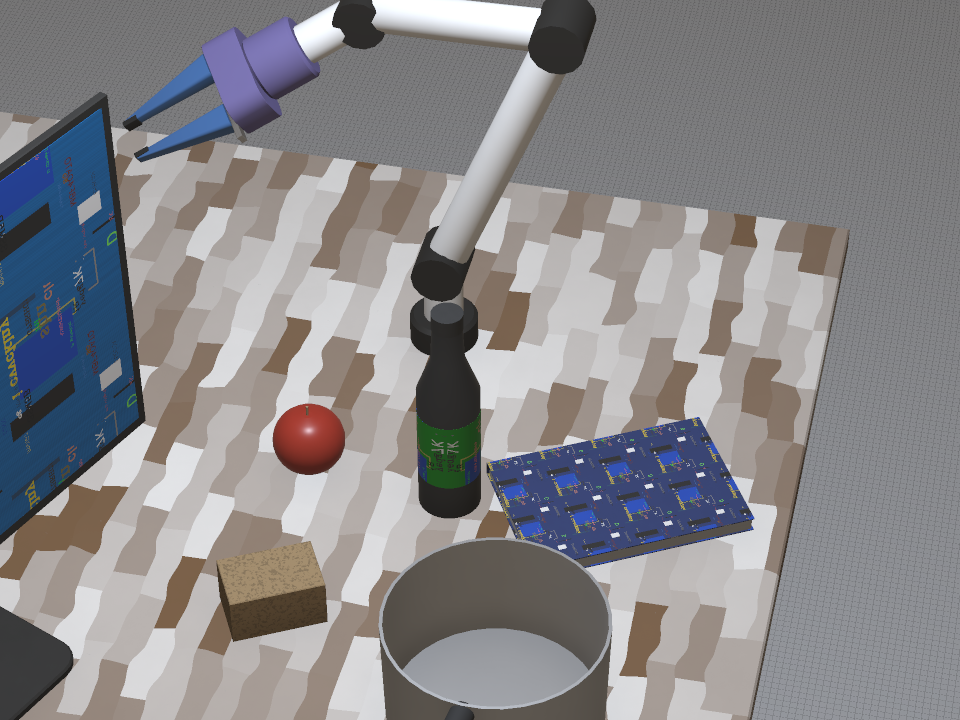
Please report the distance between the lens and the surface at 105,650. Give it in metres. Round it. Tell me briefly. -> Its depth is about 2.4 m.
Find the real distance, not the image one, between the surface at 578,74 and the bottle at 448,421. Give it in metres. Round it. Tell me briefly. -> Best guess: 2.0 m.
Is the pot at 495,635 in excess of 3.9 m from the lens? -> no
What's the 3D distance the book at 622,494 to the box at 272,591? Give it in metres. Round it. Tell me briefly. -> They're about 0.4 m apart.
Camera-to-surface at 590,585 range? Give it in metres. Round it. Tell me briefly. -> Somewhere near 2.3 m.
